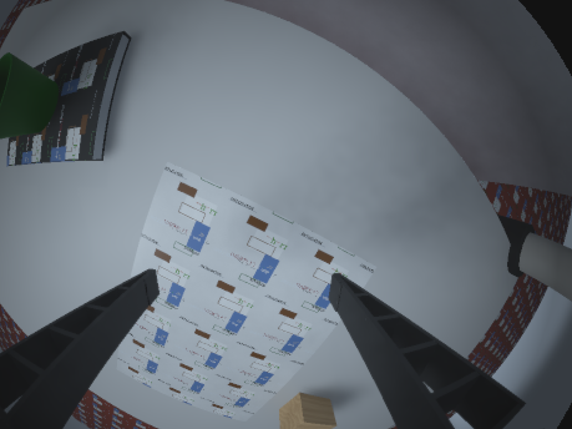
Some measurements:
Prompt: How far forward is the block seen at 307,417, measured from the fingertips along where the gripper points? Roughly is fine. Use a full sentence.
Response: Projected onto the approach axis, the distance from the fingertips to the block seen at 307,417 comes to 2 centimetres.

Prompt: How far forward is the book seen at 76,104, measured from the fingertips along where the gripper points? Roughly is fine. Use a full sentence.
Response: Projected onto the approach axis, the distance from the fingertips to the book seen at 76,104 comes to 4 centimetres.

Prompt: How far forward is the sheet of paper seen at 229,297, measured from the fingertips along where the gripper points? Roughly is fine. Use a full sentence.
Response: Projected onto the approach axis, the distance from the fingertips to the sheet of paper seen at 229,297 comes to 6 centimetres.

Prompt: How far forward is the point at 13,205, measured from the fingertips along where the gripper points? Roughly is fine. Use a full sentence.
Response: Projected onto the approach axis, the distance from the fingertips to the point at 13,205 comes to 6 centimetres.

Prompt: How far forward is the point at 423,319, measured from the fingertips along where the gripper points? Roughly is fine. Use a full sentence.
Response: Projected onto the approach axis, the distance from the fingertips to the point at 423,319 comes to 5 centimetres.

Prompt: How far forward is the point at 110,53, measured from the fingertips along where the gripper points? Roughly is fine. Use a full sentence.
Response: Projected onto the approach axis, the distance from the fingertips to the point at 110,53 comes to 4 centimetres.

